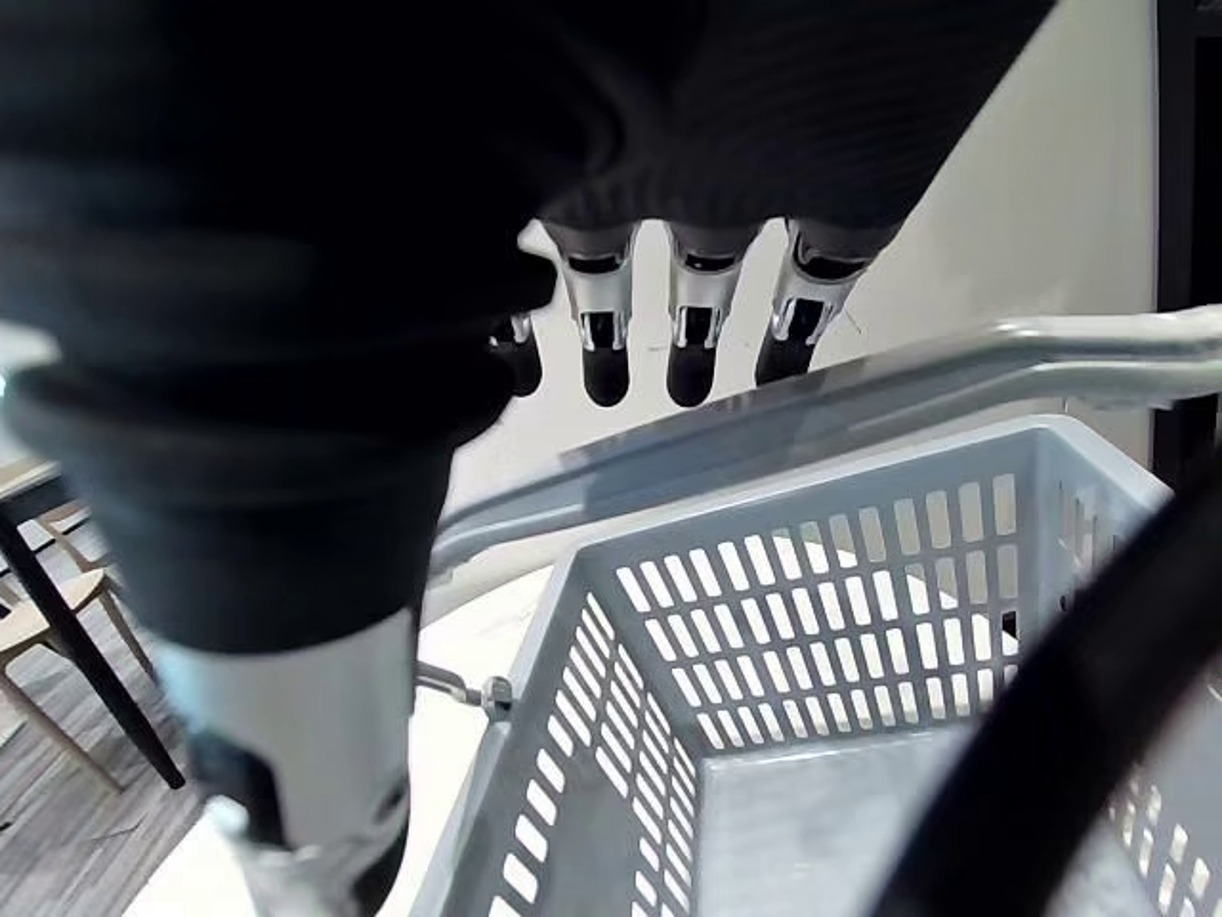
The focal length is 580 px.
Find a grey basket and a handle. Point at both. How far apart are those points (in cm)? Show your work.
Grey basket: pixel (753, 679), depth ≈ 34.7 cm
Handle: pixel (1121, 362), depth ≈ 9.2 cm
Gap across the image ≈ 13.9 cm
Depth gap = 34.7 - 9.2 = 25.5 cm
Total distance = √(gap across the image² + depth gap²) = √(13.9² + 25.5²) = 29.0 cm
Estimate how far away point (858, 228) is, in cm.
8.9
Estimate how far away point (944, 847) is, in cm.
15.3
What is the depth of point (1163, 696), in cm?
10.4
